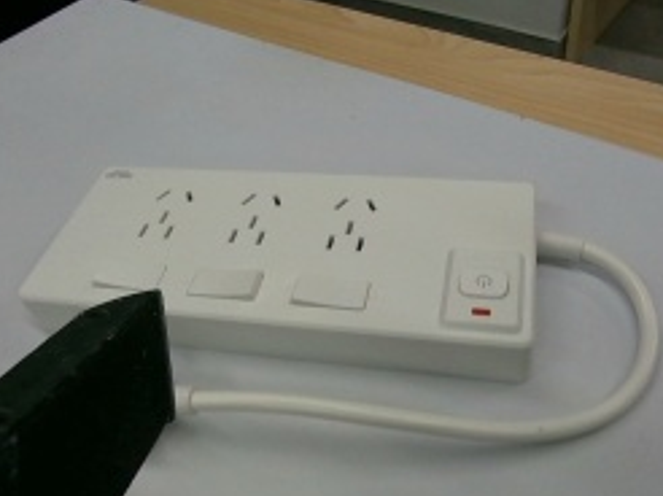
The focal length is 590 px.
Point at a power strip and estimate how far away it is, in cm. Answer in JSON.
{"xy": [319, 268], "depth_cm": 23.7}
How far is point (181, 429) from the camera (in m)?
0.22
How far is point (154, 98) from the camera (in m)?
0.39
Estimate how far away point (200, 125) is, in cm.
35.8
